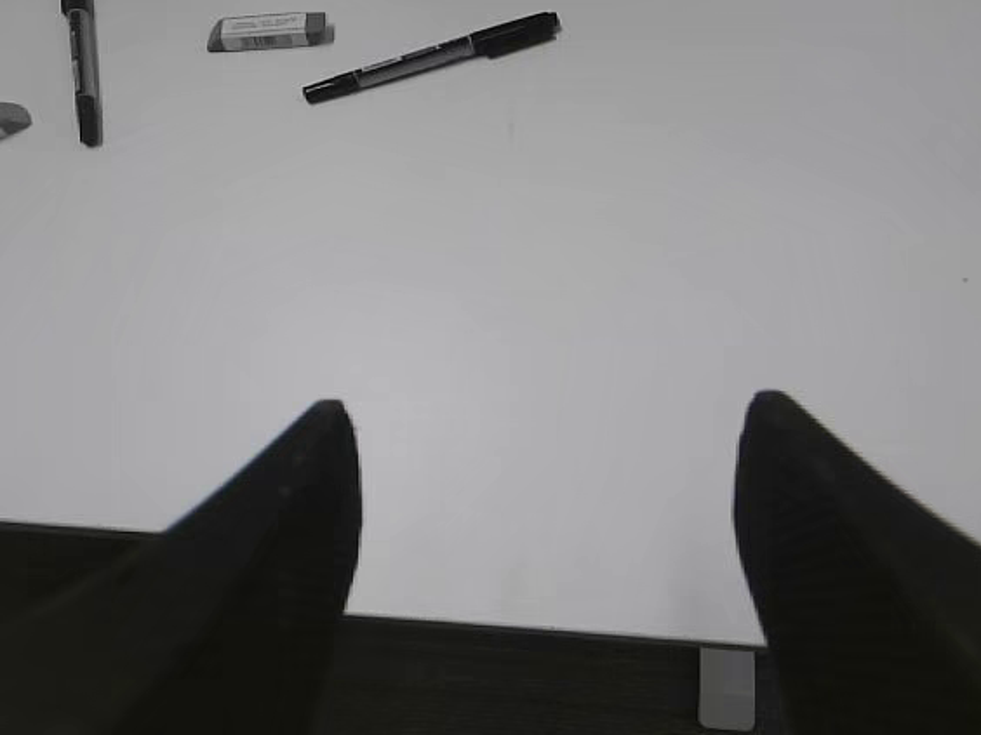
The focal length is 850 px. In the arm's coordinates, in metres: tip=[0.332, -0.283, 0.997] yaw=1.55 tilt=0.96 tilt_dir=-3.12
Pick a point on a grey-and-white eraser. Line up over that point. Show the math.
Grey-and-white eraser: at (303, 26)
Going straight down, the gripper lands at: (575, 662)
Error right in the picture ≈ -0.134 m
Error up in the picture ≈ 0.309 m
Picture right, in the arm's axes = (cos(yaw), sin(yaw)) = (cos(1.55), sin(1.55)) = (0.021, 1.000)
Picture up, in the arm's axes = (-sin(yaw), cos(yaw)) = (-1.000, 0.021)
Move = error right × picture right + error up × picture up = -0.134 × (0.021, 1.000) + 0.309 × (-1.000, 0.021) = (-0.312, -0.128) m
Target = tip + move = (0.332, -0.283) + (-0.312, -0.128) = (0.020, -0.411) m
Length of the move = √((-0.312)² + (-0.128)²) = 0.337 m
Lined up before moving (within 0.02 m)? 0.337 ≥ 0.02, so no
